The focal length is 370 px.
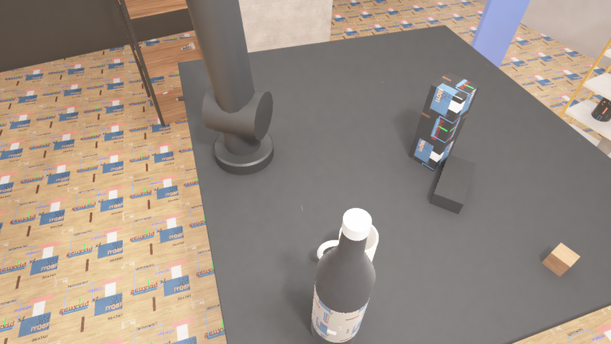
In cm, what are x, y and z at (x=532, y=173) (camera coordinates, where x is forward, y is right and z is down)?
(85.9, 52.9, 0.4)

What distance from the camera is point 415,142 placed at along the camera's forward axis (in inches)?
33.39

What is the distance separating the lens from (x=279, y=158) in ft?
2.86

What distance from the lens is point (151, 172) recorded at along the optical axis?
1788 millimetres

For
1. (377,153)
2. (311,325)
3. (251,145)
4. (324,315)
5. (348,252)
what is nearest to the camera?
(348,252)

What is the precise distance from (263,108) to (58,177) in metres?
1.48

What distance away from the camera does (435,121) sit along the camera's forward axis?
0.78 m

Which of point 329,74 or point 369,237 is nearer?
point 369,237

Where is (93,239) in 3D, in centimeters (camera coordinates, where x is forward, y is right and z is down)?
(152.6, -87.8, 27.8)

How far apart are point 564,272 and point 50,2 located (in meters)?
2.81

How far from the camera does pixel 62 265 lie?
4.730 ft

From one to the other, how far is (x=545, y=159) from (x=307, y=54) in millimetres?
740

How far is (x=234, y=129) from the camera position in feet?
2.46

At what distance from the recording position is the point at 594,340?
1.30 meters

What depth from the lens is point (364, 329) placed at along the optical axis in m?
0.61

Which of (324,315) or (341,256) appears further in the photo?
(324,315)

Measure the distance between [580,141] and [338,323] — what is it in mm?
840
